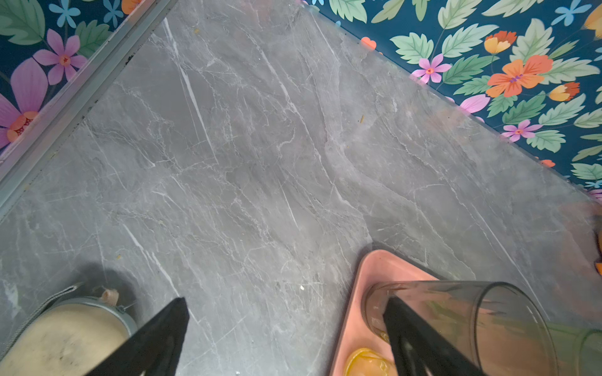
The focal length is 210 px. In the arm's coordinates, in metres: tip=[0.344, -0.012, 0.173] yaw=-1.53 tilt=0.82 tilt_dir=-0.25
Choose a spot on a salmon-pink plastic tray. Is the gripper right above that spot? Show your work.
Salmon-pink plastic tray: pixel (383, 267)
Where the gripper would land: (250, 280)
Error right in the picture: about 0.178 m
Error up in the picture: about 0.011 m
Picture right, in the arm's axes = (cos(yaw), sin(yaw)) = (cos(-1.53), sin(-1.53)) = (0.041, -0.999)
Picture up, in the arm's axes = (-sin(yaw), cos(yaw)) = (0.999, 0.041)
Move = error right * picture right + error up * picture up = 0.178 * (0.041, -0.999) + 0.011 * (0.999, 0.041) = (0.018, -0.177) m
New position = tip + move = (0.344, -0.012) + (0.018, -0.177) = (0.362, -0.189) m
Length of the move = sqrt(0.018^2 + (-0.177)^2) = 0.178 m
Lined up (within 0.02 m)? 0.178 >= 0.02, so no
